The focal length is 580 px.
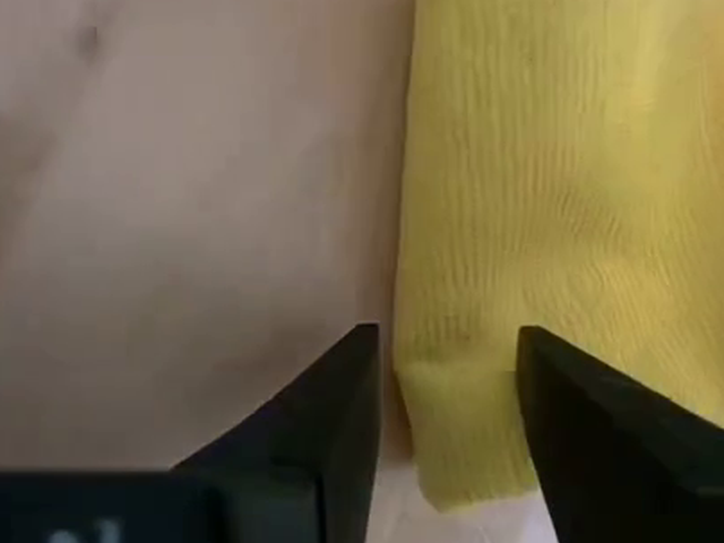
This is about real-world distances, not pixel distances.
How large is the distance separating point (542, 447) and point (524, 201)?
0.171 ft

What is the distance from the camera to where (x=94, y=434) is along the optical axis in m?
0.10

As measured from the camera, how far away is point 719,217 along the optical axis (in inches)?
5.92

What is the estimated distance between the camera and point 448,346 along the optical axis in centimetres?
11.7

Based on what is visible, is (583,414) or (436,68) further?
(436,68)

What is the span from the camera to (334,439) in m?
0.07

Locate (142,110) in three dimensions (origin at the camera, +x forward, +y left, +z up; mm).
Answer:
(95, 35, 26)

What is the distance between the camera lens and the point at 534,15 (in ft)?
0.39

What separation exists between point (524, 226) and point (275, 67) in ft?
0.19

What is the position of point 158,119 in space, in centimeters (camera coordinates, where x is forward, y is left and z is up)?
(9.7, 3.3, 2.5)

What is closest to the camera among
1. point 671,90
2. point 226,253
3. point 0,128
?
point 0,128

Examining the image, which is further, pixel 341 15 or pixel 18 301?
pixel 341 15

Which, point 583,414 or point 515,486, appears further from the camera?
point 515,486

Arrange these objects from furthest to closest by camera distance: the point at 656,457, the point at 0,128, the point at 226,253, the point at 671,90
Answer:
the point at 671,90, the point at 226,253, the point at 0,128, the point at 656,457

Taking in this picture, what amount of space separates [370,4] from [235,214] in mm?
53

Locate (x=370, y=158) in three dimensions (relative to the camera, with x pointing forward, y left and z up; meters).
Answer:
(0.124, -0.002, 0.024)

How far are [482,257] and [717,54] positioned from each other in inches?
3.79

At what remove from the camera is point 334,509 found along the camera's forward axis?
7.3 cm

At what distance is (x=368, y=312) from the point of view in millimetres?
127

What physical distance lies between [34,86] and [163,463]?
0.209 feet

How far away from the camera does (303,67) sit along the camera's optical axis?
11.2 cm

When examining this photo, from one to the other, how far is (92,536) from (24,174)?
6.6 centimetres

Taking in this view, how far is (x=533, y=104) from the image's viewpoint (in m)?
0.12
